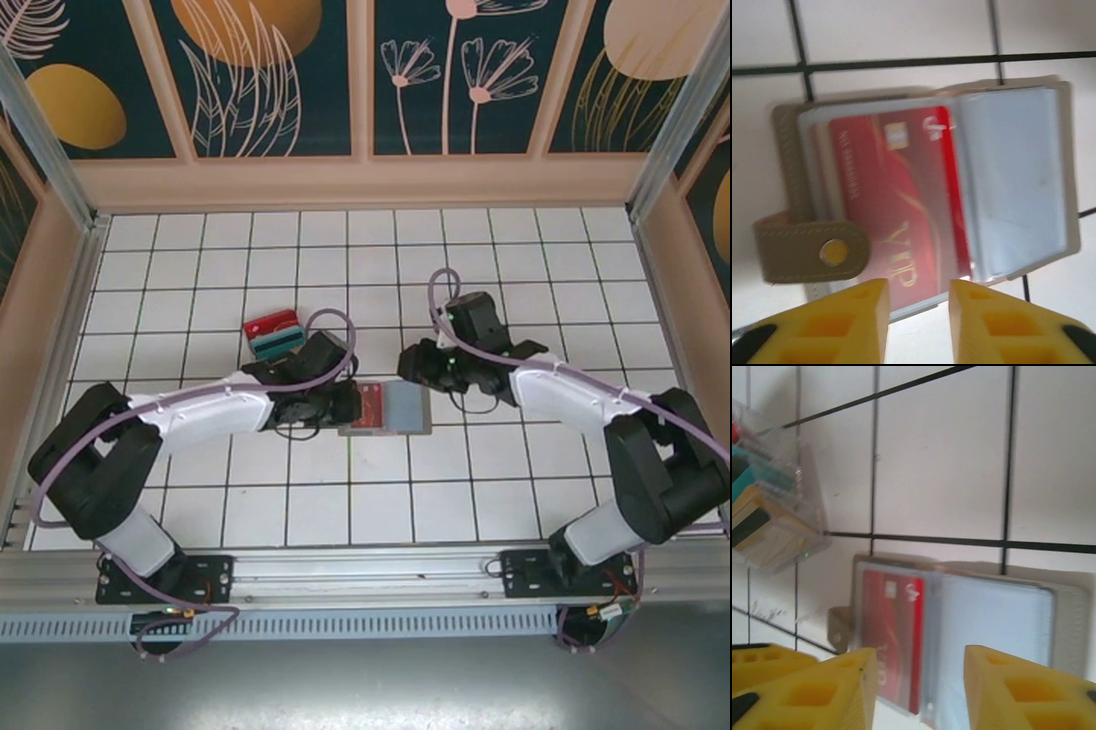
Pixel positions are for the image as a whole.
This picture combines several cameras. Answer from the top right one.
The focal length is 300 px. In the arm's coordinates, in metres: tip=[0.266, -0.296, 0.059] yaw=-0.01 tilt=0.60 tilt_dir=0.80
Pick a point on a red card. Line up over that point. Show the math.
Red card: pixel (901, 205)
Going straight down, the gripper lands at: (878, 259)
Gap right in the image ~ 0.010 m
Gap up in the image ~ 0.023 m
Image right, in the arm's axes = (cos(yaw), sin(yaw)) = (cos(-0.01), sin(-0.01)) = (1.000, -0.010)
Image up, in the arm's axes = (-sin(yaw), cos(yaw)) = (0.010, 1.000)
Move = gap right * image right + gap up * image up = 0.010 * (1.000, -0.010) + 0.023 * (0.010, 1.000) = (0.010, 0.023) m
New position = tip + move = (0.266, -0.296) + (0.010, 0.023) = (0.276, -0.273) m
Length of the move = sqrt(0.010**2 + 0.023**2) = 0.025 m
Lined up before moving (within 0.02 m)? 0.025 >= 0.02, so no
